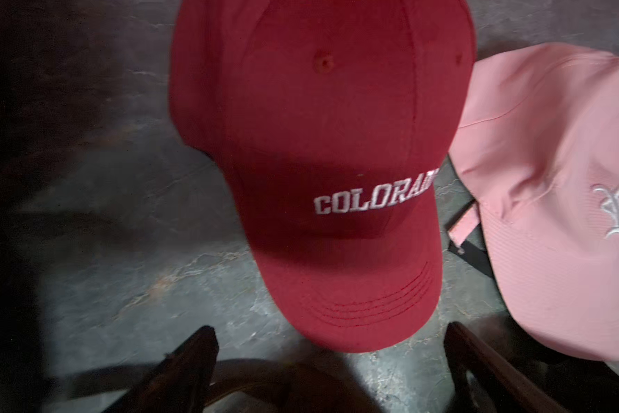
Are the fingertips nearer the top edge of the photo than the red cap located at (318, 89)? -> no
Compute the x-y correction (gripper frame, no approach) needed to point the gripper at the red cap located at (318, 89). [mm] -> 5 mm to the left, 84 mm up
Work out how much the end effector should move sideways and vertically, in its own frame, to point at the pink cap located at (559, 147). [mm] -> 163 mm to the right, 46 mm up
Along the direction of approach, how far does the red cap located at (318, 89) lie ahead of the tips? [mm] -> ~38 mm
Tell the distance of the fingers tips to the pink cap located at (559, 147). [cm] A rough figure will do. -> ~20 cm
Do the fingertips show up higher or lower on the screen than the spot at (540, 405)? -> higher
